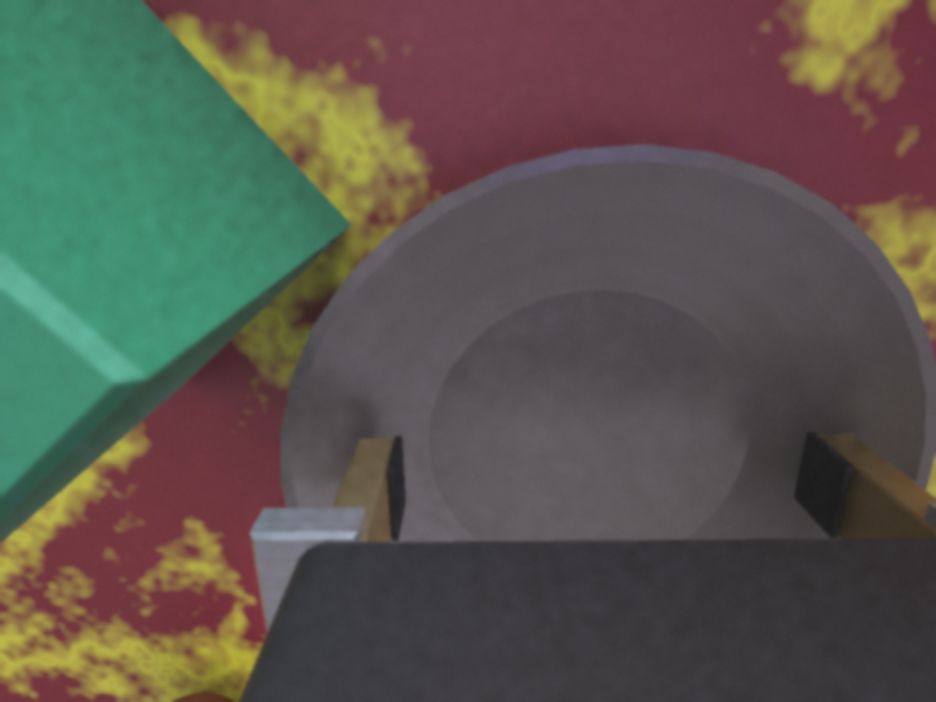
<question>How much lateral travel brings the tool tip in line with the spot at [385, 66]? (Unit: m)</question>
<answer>It's 0.053 meters to the left.</answer>
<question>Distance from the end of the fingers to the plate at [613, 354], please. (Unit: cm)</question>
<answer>Something like 2.9 centimeters.</answer>
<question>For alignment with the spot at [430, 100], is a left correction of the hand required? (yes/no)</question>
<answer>Yes</answer>
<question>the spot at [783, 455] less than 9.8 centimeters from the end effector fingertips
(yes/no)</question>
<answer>Yes</answer>
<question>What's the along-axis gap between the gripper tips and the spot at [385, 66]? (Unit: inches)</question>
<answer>Around 0.6 inches forward.</answer>
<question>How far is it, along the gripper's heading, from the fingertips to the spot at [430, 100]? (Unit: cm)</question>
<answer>The spot at [430, 100] is 1.4 centimeters ahead.</answer>
